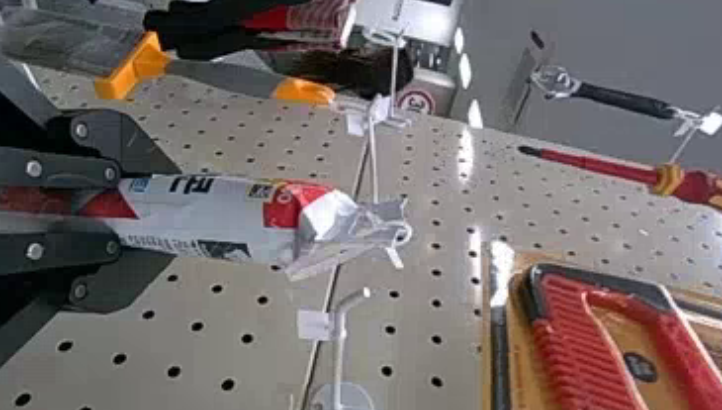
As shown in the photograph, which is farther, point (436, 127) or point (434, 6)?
point (434, 6)

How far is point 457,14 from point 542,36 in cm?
72.4

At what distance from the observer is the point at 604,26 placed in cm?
278.0

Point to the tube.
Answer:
(216,216)

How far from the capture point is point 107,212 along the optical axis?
0.12 meters

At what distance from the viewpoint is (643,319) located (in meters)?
0.21

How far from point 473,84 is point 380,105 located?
3640 millimetres

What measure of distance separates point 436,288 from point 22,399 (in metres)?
0.24

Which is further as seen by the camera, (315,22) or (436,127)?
(436,127)

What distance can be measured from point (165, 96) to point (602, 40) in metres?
3.14

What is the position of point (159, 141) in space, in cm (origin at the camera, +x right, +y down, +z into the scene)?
(-18.2, -5.7, 38.4)

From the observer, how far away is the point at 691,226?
1.434 feet

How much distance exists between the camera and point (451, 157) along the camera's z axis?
458 millimetres

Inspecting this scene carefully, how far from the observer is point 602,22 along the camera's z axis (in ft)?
9.10

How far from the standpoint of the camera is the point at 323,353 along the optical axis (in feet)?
0.82

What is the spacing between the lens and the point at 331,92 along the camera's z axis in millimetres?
308

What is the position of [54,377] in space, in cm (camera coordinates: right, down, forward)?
(-15.2, 8.5, 20.8)

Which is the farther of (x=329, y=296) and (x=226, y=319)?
(x=329, y=296)

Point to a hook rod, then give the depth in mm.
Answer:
(372, 159), 391 mm
